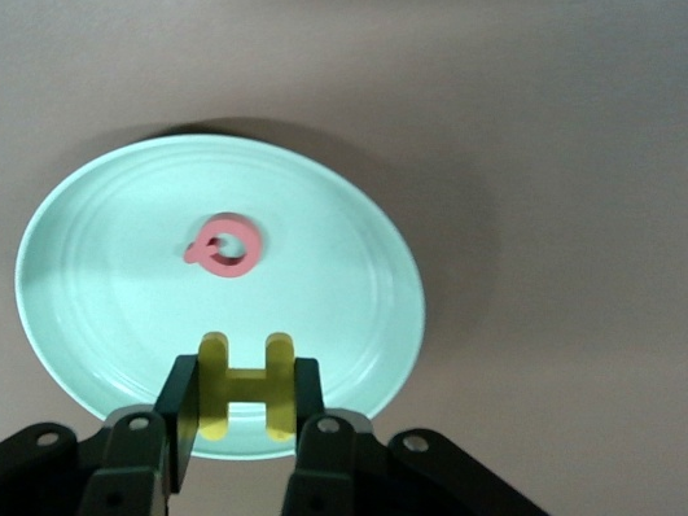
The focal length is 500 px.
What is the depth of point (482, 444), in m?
0.314
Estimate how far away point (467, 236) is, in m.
0.246
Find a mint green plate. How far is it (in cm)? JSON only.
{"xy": [113, 302], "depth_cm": 27.3}
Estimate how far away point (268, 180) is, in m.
0.233
